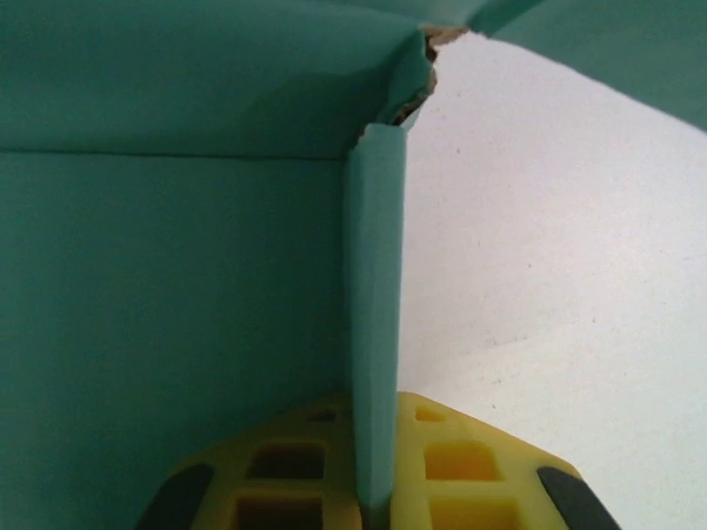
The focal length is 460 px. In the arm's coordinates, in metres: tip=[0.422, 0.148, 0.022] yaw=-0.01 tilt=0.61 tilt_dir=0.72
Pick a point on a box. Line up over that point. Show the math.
Box: at (177, 295)
Spot straight below the gripper: (372, 411)
Gap right in the picture ≈ -0.037 m
Gap up in the picture ≈ 0.027 m
Picture right, in the arm's axes = (cos(yaw), sin(yaw)) = (cos(-0.01), sin(-0.01)) = (1.000, -0.010)
Picture up, in the arm's axes = (-sin(yaw), cos(yaw)) = (0.010, 1.000)
Move = gap right × picture right + gap up × picture up = -0.037 × (1.000, -0.010) + 0.027 × (0.010, 1.000) = (-0.037, 0.027) m
Target = tip + move = (0.422, 0.148) + (-0.037, 0.027) = (0.385, 0.175) m
Distance to move = √((-0.037)² + 0.027²) = 0.046 m
Lined up before the move (within 0.02 m)? 0.046 ≥ 0.02, so no
